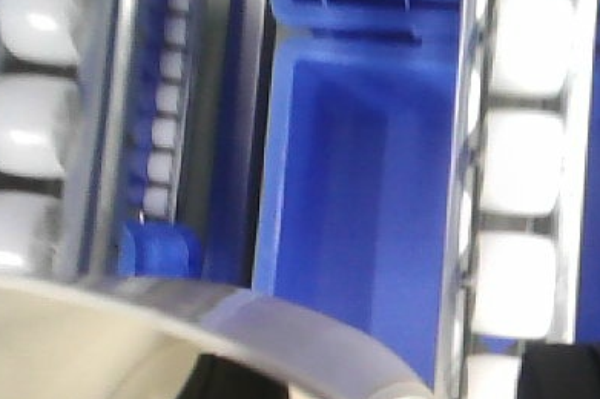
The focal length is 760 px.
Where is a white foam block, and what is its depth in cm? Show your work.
Location: (517, 263)
Edge pixels: (511, 336), (520, 233)
Apparent span = √((520 − 511)² + (336 − 233)²) = 103 px
True span ≈ 3.0 cm
Distance from the camera = focal length × true span / apparent span = 760 × 3.0 / 103 = 22.1 cm
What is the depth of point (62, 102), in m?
0.211
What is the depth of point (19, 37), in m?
0.208
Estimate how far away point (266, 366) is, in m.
0.099
